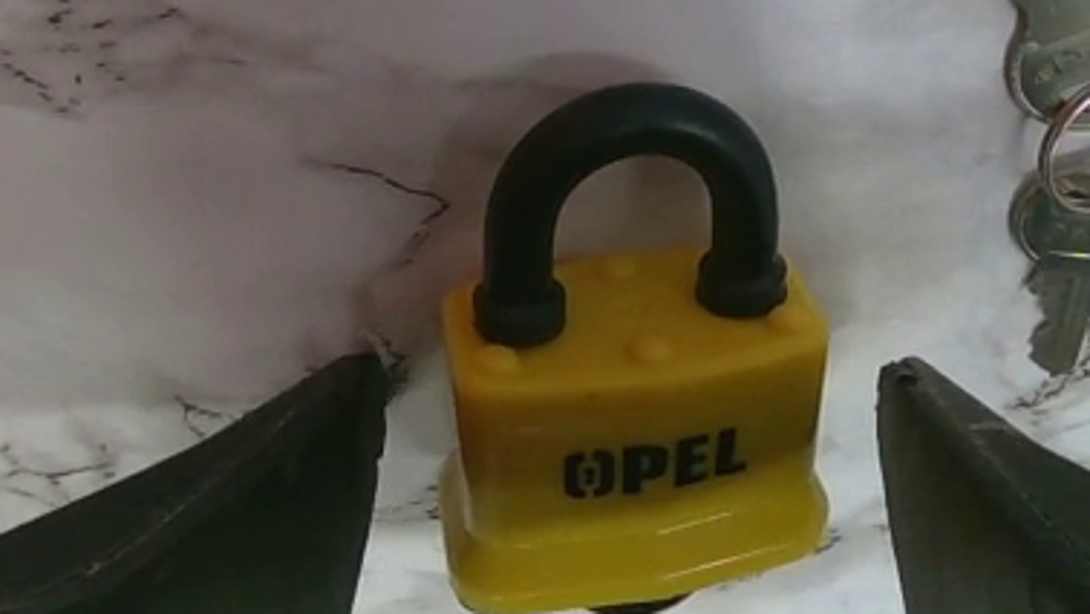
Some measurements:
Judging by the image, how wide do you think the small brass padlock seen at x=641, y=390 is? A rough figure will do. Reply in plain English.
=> The small brass padlock seen at x=641, y=390 is roughly 43 millimeters across.
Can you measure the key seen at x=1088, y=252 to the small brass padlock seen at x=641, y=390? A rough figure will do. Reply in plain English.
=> The vector from the key seen at x=1088, y=252 to the small brass padlock seen at x=641, y=390 has a length of 70 millimeters.
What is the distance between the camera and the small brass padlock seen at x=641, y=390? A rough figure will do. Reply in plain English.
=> In camera coordinates, the small brass padlock seen at x=641, y=390 has a depth of 125 millimeters.
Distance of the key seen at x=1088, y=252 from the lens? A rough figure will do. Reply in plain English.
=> The key seen at x=1088, y=252 appears at a camera distance of 156 millimeters.
